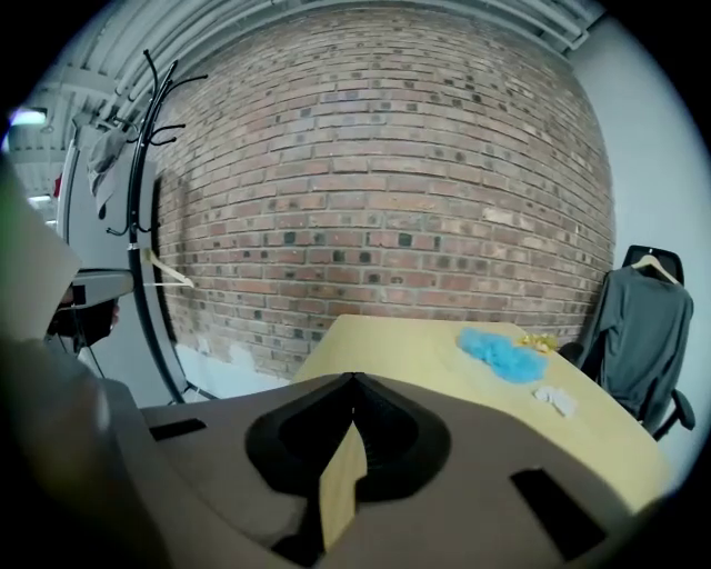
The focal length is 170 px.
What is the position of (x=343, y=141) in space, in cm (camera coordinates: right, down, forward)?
(-3.6, -47.5, 43.4)

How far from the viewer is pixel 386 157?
1.419ft

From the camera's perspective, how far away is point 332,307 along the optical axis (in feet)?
1.88

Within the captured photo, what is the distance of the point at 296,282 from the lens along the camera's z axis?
0.57 m

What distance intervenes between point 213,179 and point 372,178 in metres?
0.67

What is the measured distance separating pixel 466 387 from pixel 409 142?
2.119ft

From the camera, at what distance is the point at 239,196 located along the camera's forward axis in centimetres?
51.6

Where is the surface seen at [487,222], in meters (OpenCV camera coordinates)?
(0.425, -0.216, 0.437)

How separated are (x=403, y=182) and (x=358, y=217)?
176mm

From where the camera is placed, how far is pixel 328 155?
17.71 inches

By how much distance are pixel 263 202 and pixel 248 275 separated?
27.7cm

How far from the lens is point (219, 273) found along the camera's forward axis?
1.995ft

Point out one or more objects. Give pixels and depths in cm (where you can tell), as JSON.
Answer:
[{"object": "blue trash", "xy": [500, 355], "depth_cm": 24.7}, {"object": "white scrap", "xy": [554, 399]}]

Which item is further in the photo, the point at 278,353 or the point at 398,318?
the point at 278,353

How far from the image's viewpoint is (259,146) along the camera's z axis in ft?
1.51

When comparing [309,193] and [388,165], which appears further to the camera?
[309,193]

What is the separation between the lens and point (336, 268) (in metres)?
0.54
